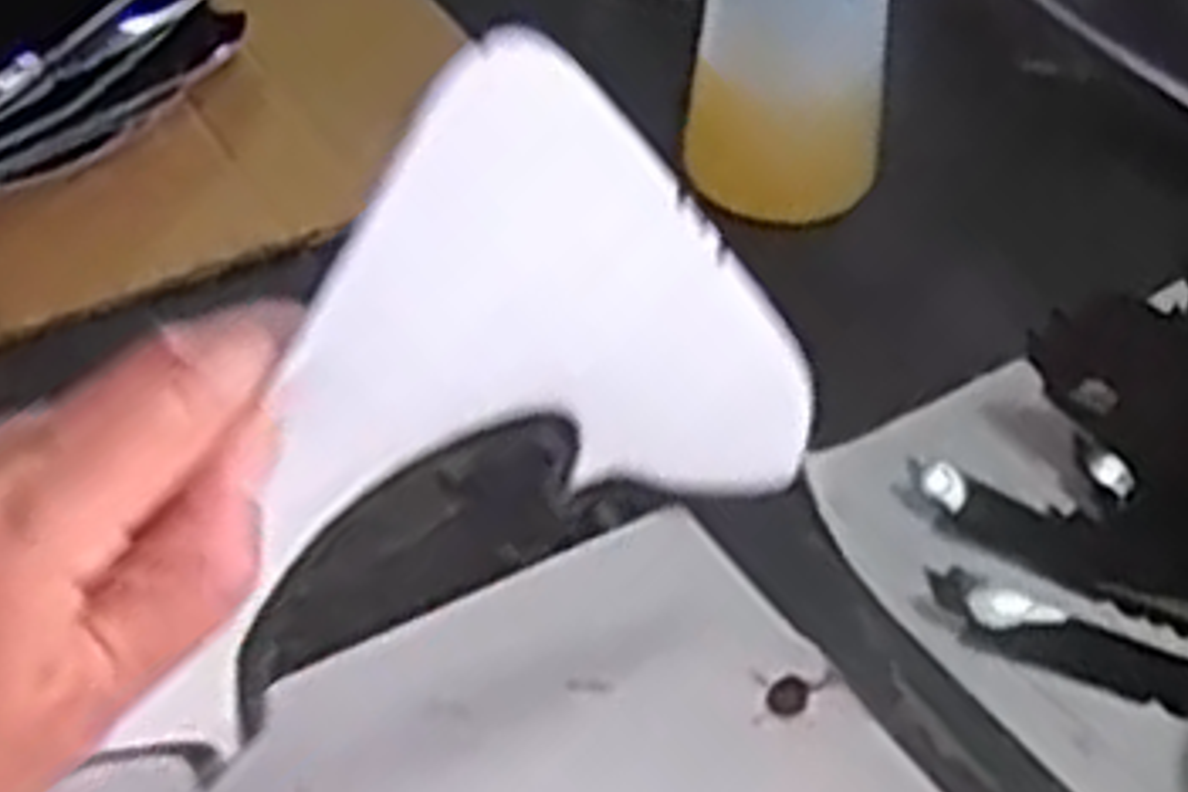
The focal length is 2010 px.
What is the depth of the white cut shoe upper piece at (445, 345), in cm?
38.9
